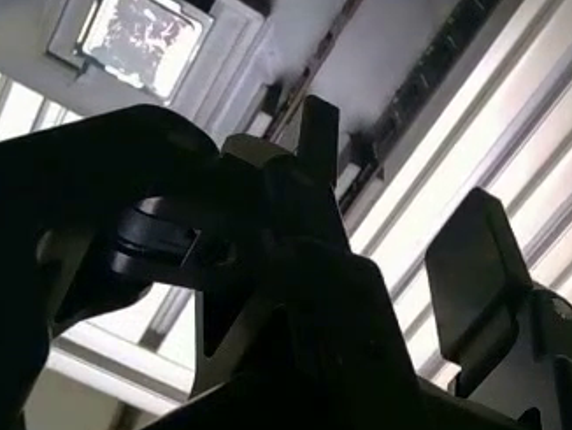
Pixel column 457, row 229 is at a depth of 15 cm.
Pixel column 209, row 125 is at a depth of 26 cm.
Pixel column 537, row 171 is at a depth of 27 cm.
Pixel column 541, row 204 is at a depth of 27 cm.
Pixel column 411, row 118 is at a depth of 25 cm.
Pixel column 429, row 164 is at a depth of 27 cm.
